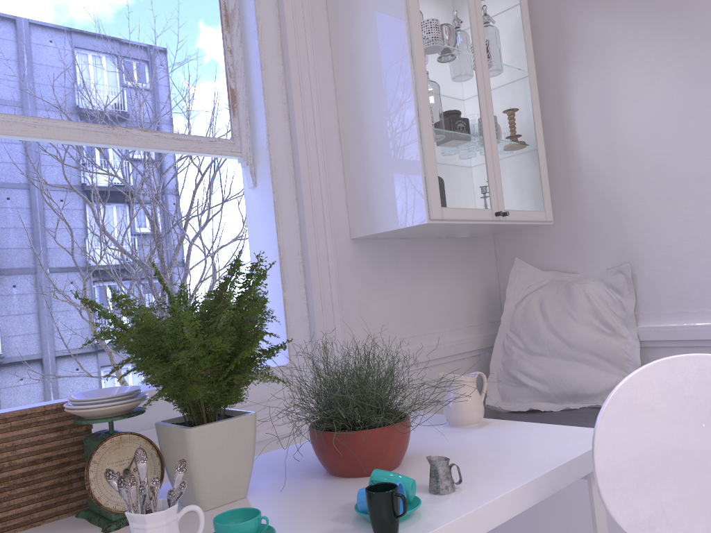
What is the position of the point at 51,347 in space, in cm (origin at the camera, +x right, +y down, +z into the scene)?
(-232, 62, 470)

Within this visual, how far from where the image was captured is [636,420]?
1132 millimetres

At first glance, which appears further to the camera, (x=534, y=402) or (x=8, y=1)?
(x=534, y=402)

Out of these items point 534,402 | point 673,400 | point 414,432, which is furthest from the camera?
point 534,402

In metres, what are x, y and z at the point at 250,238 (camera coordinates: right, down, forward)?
(-0.39, -0.10, 2.28)

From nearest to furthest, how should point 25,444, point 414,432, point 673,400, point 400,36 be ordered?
point 673,400 → point 25,444 → point 414,432 → point 400,36

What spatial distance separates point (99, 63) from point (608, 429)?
1.74 meters

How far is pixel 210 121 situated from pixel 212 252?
156 cm

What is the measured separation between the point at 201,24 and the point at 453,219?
3.68 feet

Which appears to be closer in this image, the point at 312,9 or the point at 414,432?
the point at 414,432

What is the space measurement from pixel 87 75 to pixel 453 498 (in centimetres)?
160

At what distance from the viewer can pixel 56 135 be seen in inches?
70.1

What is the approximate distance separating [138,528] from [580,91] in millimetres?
2457

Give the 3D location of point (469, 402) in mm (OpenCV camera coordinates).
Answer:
(318, 380, 1715)

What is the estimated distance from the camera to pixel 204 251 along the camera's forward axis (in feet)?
10.5

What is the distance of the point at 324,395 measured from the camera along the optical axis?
1.36m

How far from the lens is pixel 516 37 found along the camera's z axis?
2.56m

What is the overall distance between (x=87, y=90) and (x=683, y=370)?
5.77 ft

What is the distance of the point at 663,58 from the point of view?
239cm

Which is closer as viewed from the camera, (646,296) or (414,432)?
(414,432)

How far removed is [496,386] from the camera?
8.72 ft

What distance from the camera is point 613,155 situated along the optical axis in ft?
8.35

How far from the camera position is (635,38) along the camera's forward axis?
246cm
